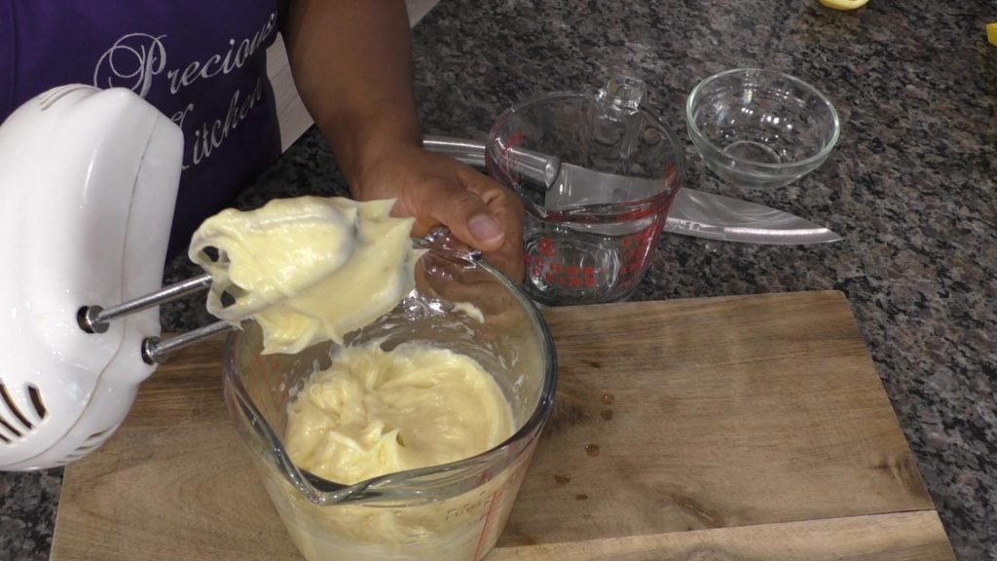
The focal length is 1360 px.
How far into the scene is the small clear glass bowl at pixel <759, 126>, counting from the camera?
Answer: ~0.986 metres
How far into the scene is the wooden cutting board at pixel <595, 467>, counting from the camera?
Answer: ~0.761 metres
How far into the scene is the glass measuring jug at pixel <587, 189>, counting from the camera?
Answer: ~0.869 metres
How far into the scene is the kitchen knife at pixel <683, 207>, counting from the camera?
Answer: ~0.901 metres
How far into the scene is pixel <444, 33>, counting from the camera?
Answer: ~1.056 metres
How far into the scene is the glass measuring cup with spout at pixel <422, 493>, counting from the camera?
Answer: ~0.640 metres
